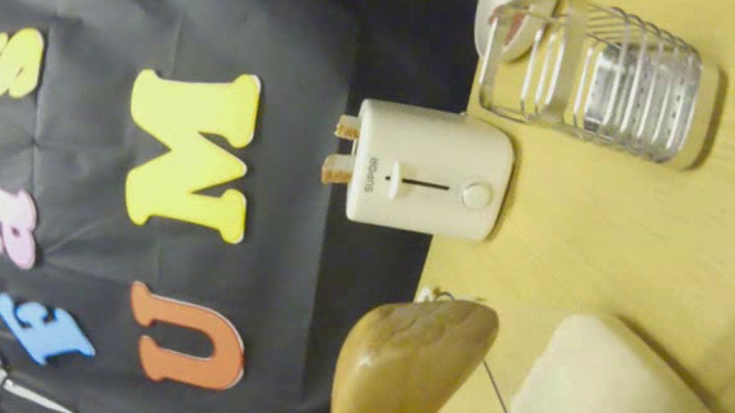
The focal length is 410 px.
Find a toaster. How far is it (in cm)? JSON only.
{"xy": [425, 170], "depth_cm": 38.3}
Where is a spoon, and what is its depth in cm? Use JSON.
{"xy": [402, 376], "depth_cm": 8.8}
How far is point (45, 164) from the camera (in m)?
0.745
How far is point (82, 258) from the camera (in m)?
0.822
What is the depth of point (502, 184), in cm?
39.0
